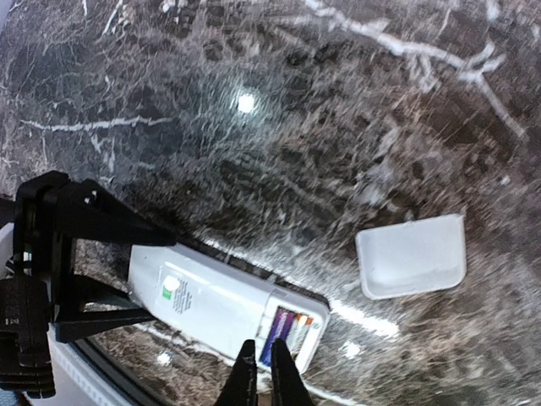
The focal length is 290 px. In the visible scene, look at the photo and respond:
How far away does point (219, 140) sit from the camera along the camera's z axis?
0.571 ft

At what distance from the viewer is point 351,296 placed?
6.07 inches

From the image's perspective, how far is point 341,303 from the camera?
0.156m

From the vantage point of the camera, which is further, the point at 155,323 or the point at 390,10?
the point at 155,323

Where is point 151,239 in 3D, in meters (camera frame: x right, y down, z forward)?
(-0.069, 0.022, 0.171)

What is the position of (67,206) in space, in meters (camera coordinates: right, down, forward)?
(-0.105, 0.002, 0.131)

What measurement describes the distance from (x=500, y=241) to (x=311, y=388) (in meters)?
0.151

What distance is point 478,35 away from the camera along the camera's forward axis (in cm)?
11.1

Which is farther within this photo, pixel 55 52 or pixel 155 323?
pixel 55 52

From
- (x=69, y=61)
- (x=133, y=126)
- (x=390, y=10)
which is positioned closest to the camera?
(x=390, y=10)

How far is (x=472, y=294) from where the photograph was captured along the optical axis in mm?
128

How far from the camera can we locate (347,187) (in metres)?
0.149

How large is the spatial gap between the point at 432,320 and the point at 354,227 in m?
0.074

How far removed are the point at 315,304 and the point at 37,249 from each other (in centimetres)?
16.1

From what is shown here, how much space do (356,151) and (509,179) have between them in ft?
0.292

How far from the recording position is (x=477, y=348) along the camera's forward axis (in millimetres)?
127

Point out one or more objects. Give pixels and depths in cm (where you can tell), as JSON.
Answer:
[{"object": "remote", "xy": [220, 309], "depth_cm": 16.6}, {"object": "batteries", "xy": [286, 331]}, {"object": "cover", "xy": [412, 255], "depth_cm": 13.3}]

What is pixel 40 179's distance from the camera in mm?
142
